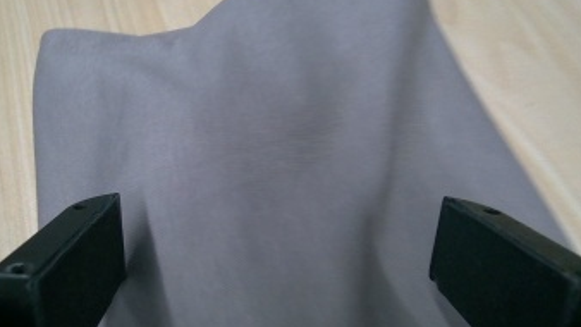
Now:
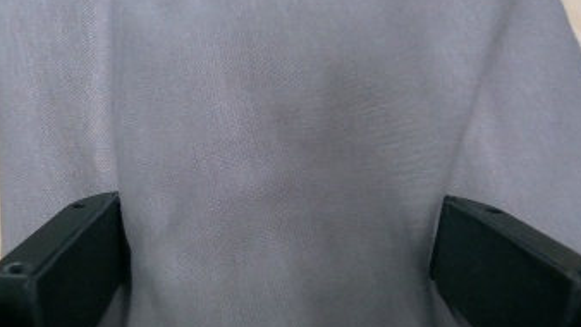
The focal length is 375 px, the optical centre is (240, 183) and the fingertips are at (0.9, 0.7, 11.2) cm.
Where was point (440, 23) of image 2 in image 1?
[350, 78]
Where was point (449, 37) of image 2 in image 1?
[358, 86]
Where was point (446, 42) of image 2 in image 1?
[356, 90]
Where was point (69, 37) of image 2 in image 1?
[88, 97]
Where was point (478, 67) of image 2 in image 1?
[388, 104]
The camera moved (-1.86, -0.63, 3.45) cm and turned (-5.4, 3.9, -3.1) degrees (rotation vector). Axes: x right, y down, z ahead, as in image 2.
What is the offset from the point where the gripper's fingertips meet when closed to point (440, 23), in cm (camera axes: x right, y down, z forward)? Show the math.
Match in image 1: (350, 78)
Lens distortion: small
Corrected for the turn = (350, 78) rotated by (5.4, -3.9, 3.1) degrees = (332, 47)
Disparity in x = 332 - 440 = -108 px
Pixels from centre = 332 - 240 = 92 px
Depth = (focal length × move right - pixels from centre × move ahead) / disparity = (375 × (-1.86) - 92 × 3.45) / (-108) = (-697.5 - 317.4) / (-108) = -1014.9 / (-108) = 9.4 cm
Right of the camera = (x - centre x) × depth / focal length = (440 - 240) × 9.4 / 375 = 5.0 cm
Down from the camera = (y - centre y) × depth / focal length = (23 - 183) × 9.4 / 375 = -4.0 cm
From the fingertips = (right, down, depth) - fingertips = (5.0, -4.0, 9.4) - (0.9, 0.7, 11.2) = (4.1, -4.7, -1.8) cm
Between the fingers? no
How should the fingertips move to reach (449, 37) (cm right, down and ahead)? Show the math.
Match in image 1: (358, 86)
Lens distortion: small
Corrected for the turn = (358, 86) rotated by (5.4, -3.9, 3.1) degrees = (339, 56)
Disparity in x = 339 - 449 = -110 px
Pixels from centre = 339 - 240 = 99 px
Depth = (focal length × move right - pixels from centre × move ahead) / disparity = (375 × (-1.86) - 99 × 3.45) / (-110) = (-697.5 - 341.55) / (-110) = -1039.05 / (-110) = 9.4 cm
Right of the camera = (x - centre x) × depth / focal length = (449 - 240) × 9.4 / 375 = 5.2 cm
Down from the camera = (y - centre y) × depth / focal length = (37 - 183) × 9.4 / 375 = -3.7 cm
From the fingertips = (right, down, depth) - fingertips = (5.2, -3.7, 9.4) - (0.9, 0.7, 11.2) = (4.3, -4.4, -1.8) cm
Between the fingers? no
